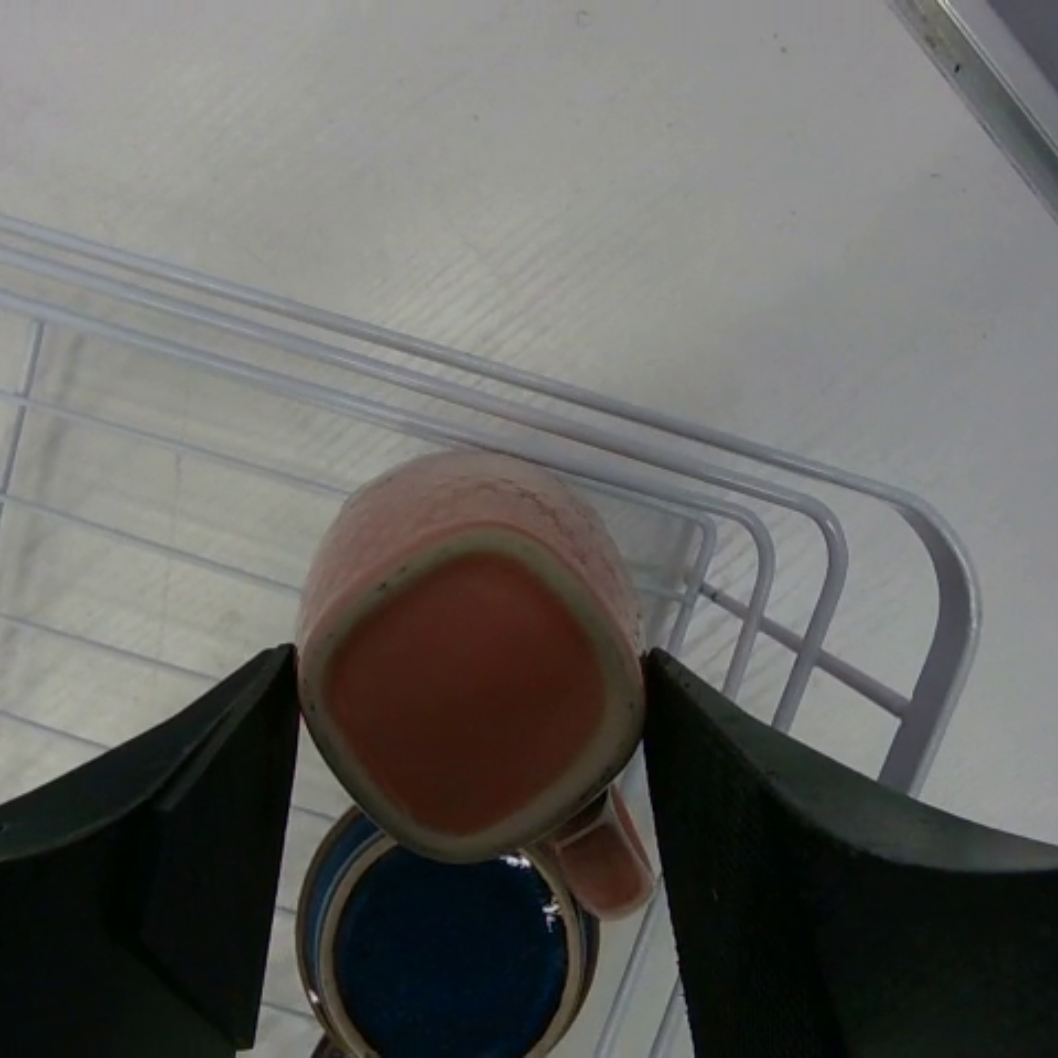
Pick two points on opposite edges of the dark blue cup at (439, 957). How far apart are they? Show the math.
Real size ≈ 5.3 cm
Edge pixels: (298, 919), (585, 997)
Size in pixels = sqrt((585 - 298)^2 + (997 - 919)^2) = 297 px
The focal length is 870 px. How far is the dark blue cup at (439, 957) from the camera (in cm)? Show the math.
Distance from the camera = focal length * real size / size in pixels = 870 * 5.3 / 297 = 15.5 cm
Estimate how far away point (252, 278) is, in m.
0.245
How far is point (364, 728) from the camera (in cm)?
12.0
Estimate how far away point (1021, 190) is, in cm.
22.9
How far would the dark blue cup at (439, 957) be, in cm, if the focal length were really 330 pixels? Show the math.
Distance from the camera = focal length * real size / size in pixels = 330 * 5.3 / 297 = 5.9 cm
